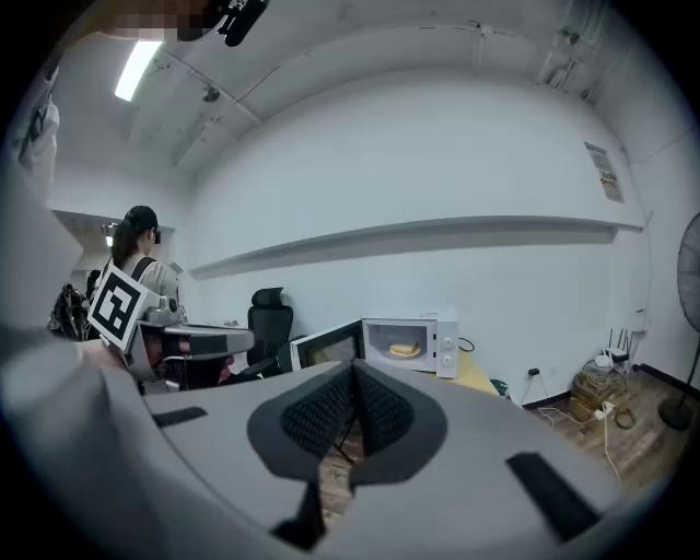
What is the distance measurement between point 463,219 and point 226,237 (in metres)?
2.095

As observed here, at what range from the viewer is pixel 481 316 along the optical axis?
903 mm

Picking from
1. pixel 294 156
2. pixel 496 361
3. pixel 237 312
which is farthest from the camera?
pixel 237 312

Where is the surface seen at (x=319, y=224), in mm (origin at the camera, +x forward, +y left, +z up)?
(1105, 225, 377)

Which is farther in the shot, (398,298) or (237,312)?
(237,312)

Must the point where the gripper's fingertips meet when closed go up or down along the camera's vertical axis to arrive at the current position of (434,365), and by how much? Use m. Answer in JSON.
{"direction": "down", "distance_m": 0.319}

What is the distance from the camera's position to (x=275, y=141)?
1.285m

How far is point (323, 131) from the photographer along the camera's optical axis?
1.113 meters

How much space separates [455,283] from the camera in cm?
96.5

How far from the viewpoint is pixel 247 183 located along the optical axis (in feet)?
4.558

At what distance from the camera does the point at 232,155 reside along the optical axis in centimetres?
153.3

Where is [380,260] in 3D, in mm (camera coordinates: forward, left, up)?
(1125, -192, 125)

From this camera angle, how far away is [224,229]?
150.0 cm

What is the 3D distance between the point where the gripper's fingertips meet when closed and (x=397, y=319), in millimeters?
630

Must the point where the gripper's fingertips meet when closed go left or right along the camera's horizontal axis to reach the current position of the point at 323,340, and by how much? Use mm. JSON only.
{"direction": "left", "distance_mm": 104}

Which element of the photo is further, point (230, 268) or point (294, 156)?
point (230, 268)

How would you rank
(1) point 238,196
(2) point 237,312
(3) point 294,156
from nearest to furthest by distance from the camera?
(3) point 294,156 < (1) point 238,196 < (2) point 237,312

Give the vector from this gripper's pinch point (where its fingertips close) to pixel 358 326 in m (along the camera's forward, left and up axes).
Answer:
(0.648, -0.035, -0.170)

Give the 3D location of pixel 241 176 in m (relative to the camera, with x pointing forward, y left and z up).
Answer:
(1.434, 1.215, 1.120)

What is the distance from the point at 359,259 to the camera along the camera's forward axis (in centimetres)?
117.3

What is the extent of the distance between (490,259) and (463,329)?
0.494 m

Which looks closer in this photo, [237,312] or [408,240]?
[408,240]

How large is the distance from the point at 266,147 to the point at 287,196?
0.788 m

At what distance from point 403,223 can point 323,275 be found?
691mm

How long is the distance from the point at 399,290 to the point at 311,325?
75.6cm

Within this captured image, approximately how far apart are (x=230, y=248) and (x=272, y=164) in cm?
93.3

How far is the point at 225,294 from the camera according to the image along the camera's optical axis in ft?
5.607
